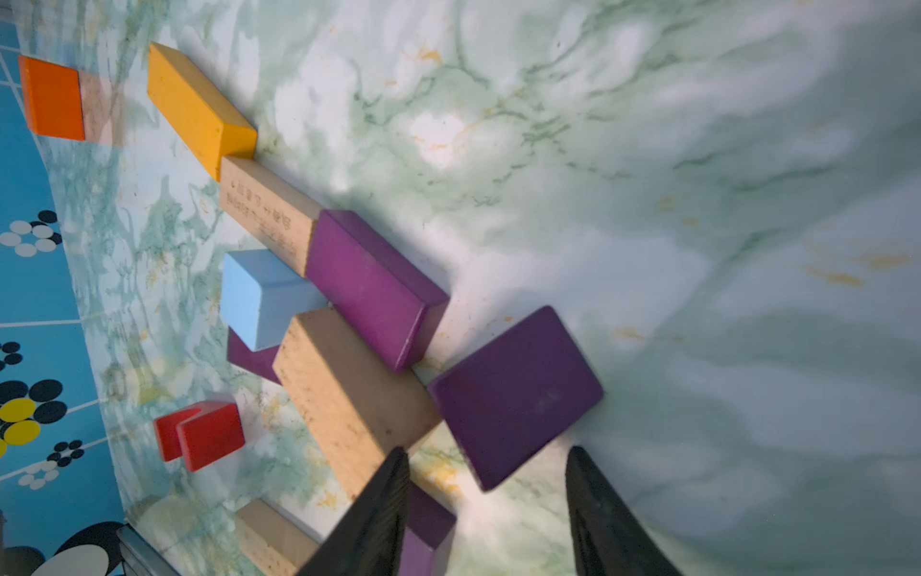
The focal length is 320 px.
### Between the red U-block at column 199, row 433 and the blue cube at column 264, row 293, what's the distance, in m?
around 0.140 m

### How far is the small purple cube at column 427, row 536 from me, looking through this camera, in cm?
around 11.8 cm

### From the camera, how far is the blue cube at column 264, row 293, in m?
around 0.123 m

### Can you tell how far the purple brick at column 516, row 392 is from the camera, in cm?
around 8.7 cm

